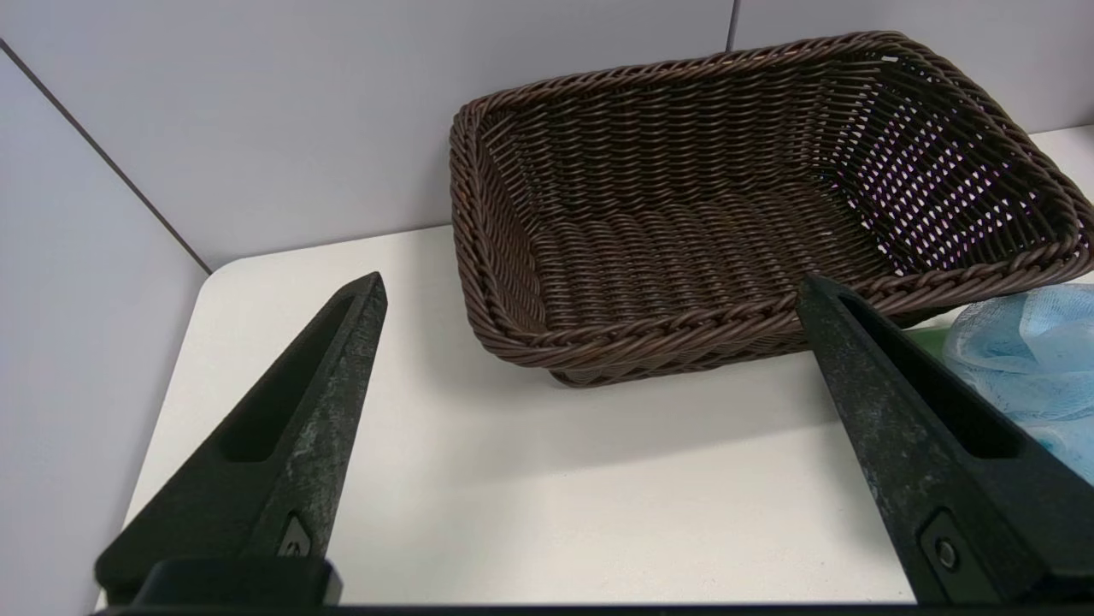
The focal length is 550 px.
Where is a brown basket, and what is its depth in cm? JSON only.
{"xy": [670, 182], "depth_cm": 39.4}
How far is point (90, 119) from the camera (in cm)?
33.4
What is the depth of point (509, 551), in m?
0.284
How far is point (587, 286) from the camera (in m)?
0.366
